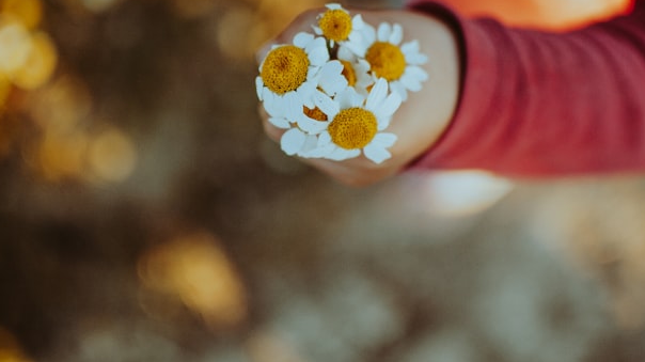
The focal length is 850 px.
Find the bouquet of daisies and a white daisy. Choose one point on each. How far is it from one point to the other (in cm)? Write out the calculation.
Bouquet of daisies: pixel (339, 87), depth ≈ 30.6 cm
White daisy: pixel (346, 126), depth ≈ 30.6 cm
Offset in the image plane ≈ 1.4 cm
Depth offset = 30.6 - 30.6 = 0.0 cm
Total distance = √(offset in the image plane² + depth offset²) = √(1.4² + 0.0²) = 1.4 cm
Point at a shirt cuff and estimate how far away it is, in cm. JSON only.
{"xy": [471, 91], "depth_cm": 32.7}
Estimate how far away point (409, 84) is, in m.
0.320
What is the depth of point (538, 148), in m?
0.350
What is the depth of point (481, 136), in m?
0.338
